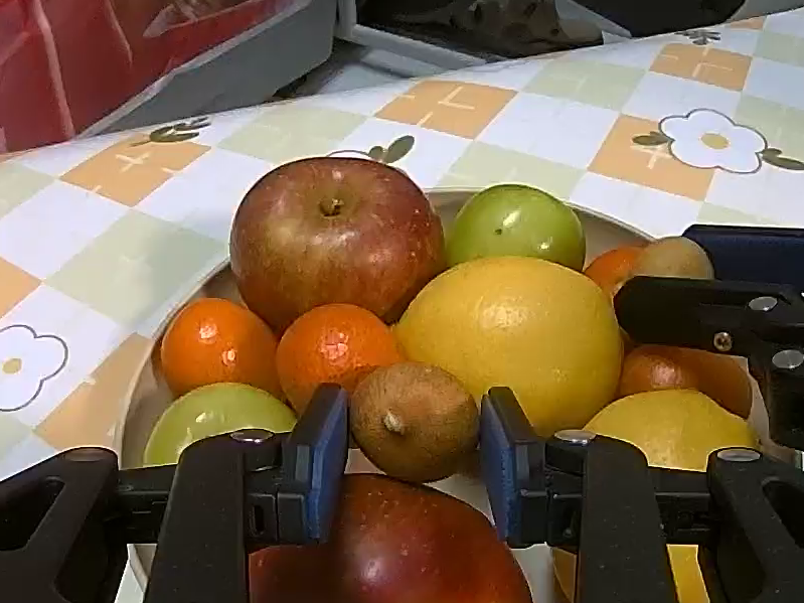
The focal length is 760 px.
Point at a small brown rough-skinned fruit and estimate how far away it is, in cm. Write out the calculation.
Location: (414, 435)
Edge pixels: (414, 361), (414, 482)
Apparent size = 482 - 361 = 121 px
Real size ≈ 2.5 cm
Distance = focal length × real size / apparent size = 760 × 2.5 / 121 = 15.7 cm
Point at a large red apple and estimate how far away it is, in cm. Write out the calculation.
Location: (337, 247)
Edge pixels: (230, 250), (442, 231)
Apparent size = √((442 - 230)² + (250 - 231)²) = 213 px
Real size ≈ 6.4 cm
Distance = focal length × real size / apparent size = 760 × 6.4 / 213 = 22.8 cm
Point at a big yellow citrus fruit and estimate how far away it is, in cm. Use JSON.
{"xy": [511, 328], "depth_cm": 19.0}
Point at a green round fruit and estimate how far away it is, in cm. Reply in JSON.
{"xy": [514, 228], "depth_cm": 23.6}
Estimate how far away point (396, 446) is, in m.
0.145
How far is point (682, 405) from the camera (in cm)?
16.7
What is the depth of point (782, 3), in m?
1.255
